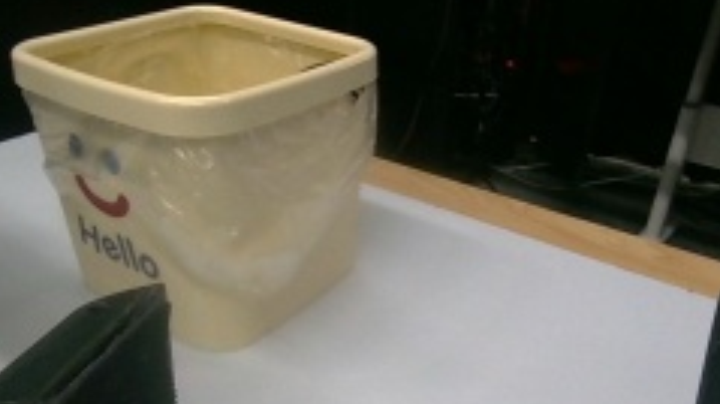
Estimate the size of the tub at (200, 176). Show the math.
Actual span ≈ 17.9 cm
Opposite edges: (49, 177), (363, 177)
Apparent span = 363 - 49 = 314 px
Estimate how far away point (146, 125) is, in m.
0.298
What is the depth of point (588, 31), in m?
1.916
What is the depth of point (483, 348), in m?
0.388
